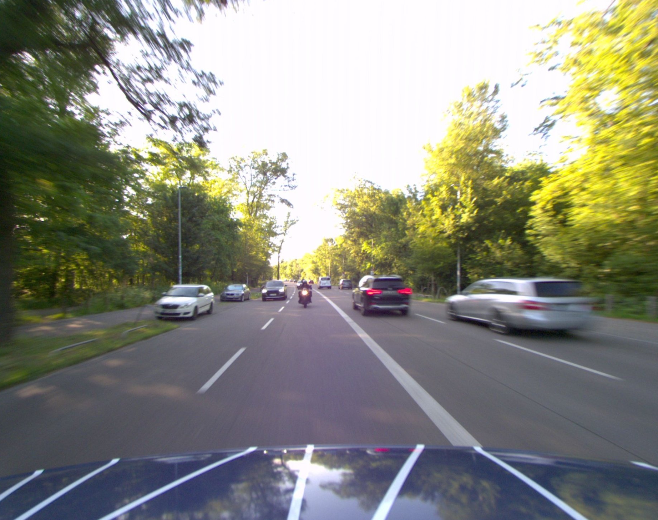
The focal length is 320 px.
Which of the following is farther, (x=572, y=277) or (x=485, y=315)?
(x=572, y=277)

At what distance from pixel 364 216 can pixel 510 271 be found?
150 feet

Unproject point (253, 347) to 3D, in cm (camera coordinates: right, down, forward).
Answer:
(-198, 225, 803)

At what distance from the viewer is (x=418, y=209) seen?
26.9 m

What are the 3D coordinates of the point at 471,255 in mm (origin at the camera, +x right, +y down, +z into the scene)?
(9811, -219, 23482)

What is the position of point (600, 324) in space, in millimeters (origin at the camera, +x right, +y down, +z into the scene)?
(4894, 1193, 6148)

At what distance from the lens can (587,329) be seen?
6.19 meters

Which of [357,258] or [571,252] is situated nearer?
[571,252]

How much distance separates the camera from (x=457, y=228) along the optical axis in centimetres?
2421

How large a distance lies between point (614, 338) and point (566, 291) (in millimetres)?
1167

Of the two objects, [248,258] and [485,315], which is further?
[248,258]

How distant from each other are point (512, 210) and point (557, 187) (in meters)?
5.11

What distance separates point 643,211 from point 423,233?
1026 cm

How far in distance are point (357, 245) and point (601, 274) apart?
4777 centimetres

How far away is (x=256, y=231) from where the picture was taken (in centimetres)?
5868

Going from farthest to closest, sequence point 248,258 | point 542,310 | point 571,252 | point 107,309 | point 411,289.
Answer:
point 248,258, point 571,252, point 107,309, point 411,289, point 542,310

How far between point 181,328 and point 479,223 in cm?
2411

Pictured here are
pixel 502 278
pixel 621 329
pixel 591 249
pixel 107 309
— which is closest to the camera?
pixel 621 329

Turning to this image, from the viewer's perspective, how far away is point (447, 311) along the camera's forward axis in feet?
52.1

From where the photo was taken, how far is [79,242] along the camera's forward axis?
38.3ft

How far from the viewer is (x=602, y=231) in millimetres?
17170

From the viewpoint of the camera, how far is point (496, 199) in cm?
2560

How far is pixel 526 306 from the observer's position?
763 centimetres
